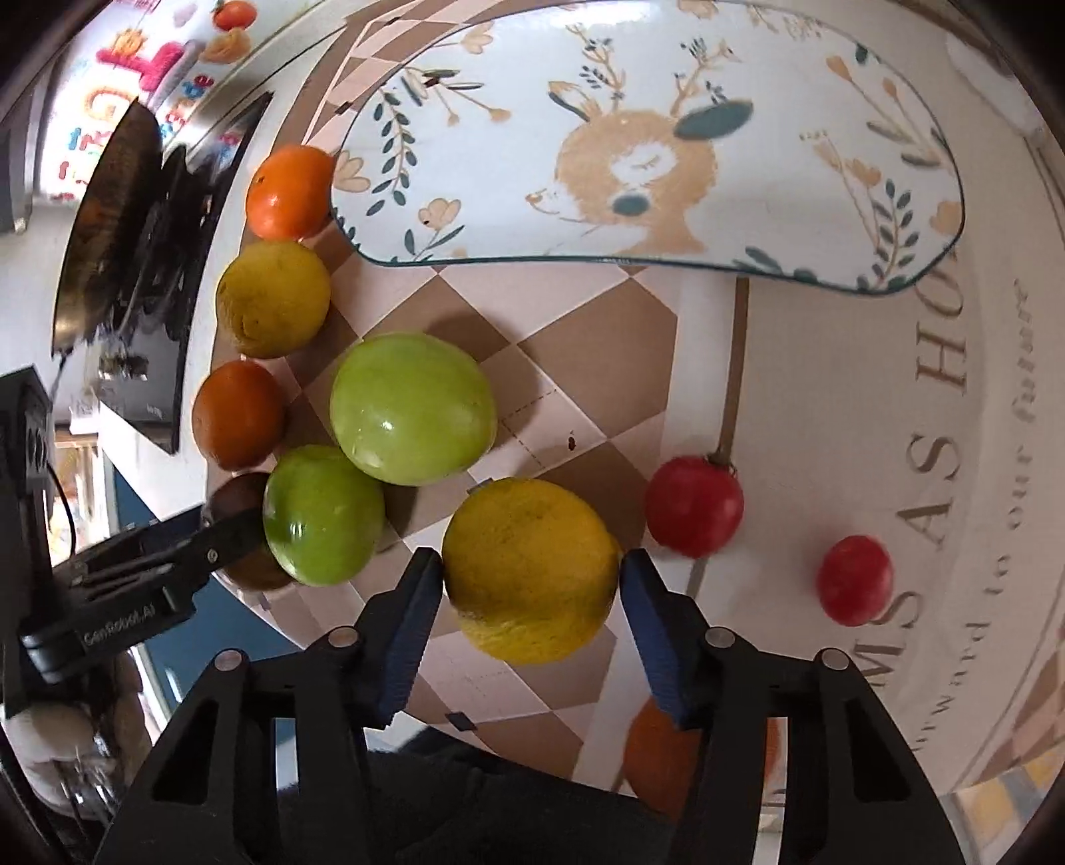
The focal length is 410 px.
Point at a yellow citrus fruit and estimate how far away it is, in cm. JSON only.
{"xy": [530, 559], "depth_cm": 9.9}
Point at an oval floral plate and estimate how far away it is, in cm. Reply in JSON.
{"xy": [700, 133], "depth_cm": 11.2}
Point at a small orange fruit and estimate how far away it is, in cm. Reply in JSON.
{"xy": [238, 410], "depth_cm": 17.0}
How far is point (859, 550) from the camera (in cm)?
9.4
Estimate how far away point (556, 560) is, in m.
0.100
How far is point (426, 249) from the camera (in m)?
0.139
